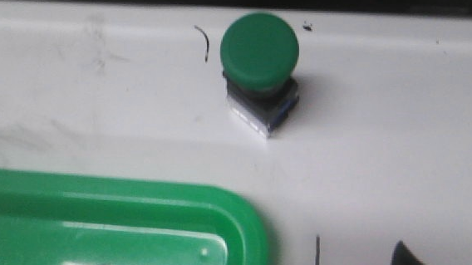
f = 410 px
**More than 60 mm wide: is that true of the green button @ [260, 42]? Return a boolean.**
false

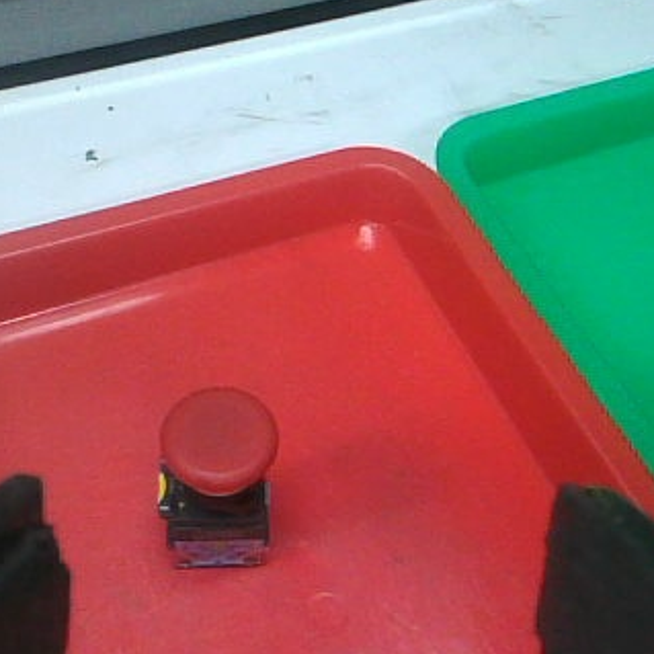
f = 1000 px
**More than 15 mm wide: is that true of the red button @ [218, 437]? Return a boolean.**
true

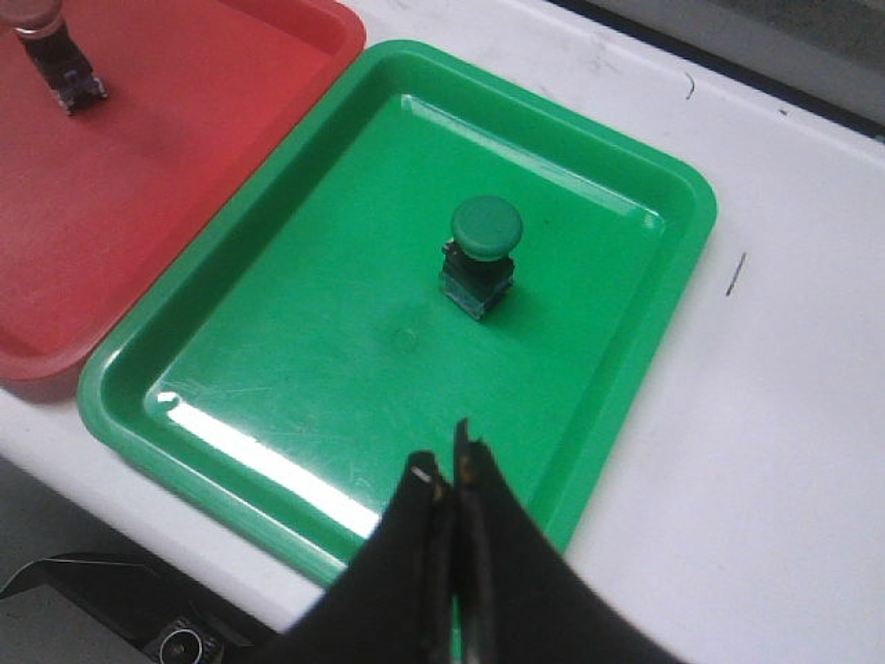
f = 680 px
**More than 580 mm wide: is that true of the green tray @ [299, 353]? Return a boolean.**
false

